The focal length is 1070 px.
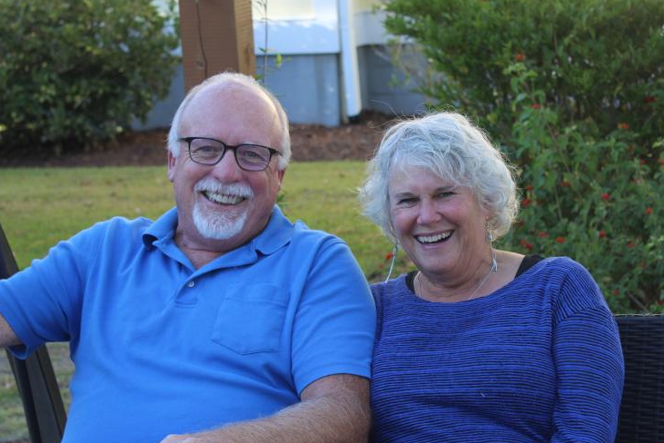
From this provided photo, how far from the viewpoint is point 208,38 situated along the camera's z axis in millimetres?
3724

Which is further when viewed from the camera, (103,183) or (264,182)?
(103,183)

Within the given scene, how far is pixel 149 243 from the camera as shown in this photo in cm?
304

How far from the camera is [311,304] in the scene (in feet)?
9.16

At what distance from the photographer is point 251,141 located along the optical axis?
301 cm

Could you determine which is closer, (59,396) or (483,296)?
(483,296)

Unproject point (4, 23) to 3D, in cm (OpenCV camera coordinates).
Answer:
(-323, -196, 1059)

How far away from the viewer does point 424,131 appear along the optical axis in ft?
9.04

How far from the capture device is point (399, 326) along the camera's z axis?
2.78m

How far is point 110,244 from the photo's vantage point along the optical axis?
3.03 metres

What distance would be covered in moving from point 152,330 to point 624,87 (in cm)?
303

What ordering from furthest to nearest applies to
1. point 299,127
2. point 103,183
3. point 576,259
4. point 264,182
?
point 299,127
point 103,183
point 576,259
point 264,182

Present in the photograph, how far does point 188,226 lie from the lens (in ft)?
10.0

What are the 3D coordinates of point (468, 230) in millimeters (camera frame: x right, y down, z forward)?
(348, 22, 2743)

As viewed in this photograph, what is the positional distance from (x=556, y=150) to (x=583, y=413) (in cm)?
227

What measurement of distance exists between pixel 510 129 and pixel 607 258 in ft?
3.94

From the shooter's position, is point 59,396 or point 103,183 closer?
point 59,396

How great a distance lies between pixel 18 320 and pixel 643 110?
3.30 metres

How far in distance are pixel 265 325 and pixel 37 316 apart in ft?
2.10

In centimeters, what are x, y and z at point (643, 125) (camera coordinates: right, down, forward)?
(147, -45, 507)

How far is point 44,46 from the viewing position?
1065cm

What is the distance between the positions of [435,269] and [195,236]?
2.35ft

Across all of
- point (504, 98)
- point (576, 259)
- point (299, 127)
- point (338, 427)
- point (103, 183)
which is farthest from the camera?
point (299, 127)
